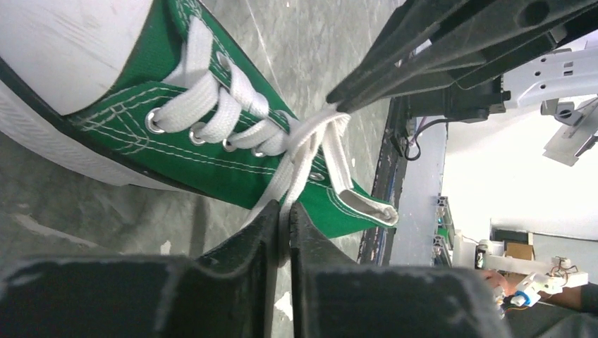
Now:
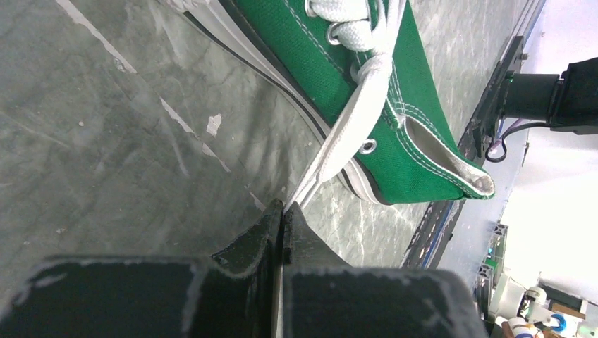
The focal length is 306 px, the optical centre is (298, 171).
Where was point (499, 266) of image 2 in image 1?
[450, 231]
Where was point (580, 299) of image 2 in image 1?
[526, 233]
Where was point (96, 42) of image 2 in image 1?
[63, 241]
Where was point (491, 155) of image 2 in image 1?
[409, 155]
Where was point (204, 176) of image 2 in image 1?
hidden
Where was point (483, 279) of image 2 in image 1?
[438, 248]
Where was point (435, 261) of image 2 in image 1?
[386, 256]
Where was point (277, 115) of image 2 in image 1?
[213, 217]
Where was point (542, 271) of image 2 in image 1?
[492, 217]
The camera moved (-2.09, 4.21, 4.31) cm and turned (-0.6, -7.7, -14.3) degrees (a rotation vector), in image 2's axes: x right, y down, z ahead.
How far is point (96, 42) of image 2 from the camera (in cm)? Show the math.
In image 1: (63, 241)
Lens distortion: small
With the camera's turn undone = (63, 241) rotated by (0.6, 7.7, 14.3) degrees = (114, 182)
Disparity in y = 182 - 42 = 140 px
Pixels from centre = 182 - 171 = 11 px
Depth = (focal length * move down - pixels from centre * move ahead) / disparity = (306 * 4.21 - 11 * 4.31) / 140 = (1288.26 - 47.41) / 140 = 1240.85 / 140 = 8.9 cm
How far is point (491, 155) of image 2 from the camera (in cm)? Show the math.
In image 1: (409, 155)
Lens distortion: small
With the camera's turn undone = (409, 155) rotated by (0.6, 7.7, 14.3) degrees = (459, 186)
Disparity in x = 459 - 491 = -32 px
Pixels from centre = 459 - 298 = 161 px
Depth = (focal length * move right - pixels from centre * move ahead) / disparity = (306 * (-2.09) - 161 * 4.31) / (-32) = (-639.54 - 693.91) / (-32) = -1333.45 / (-32) = 41.7 cm
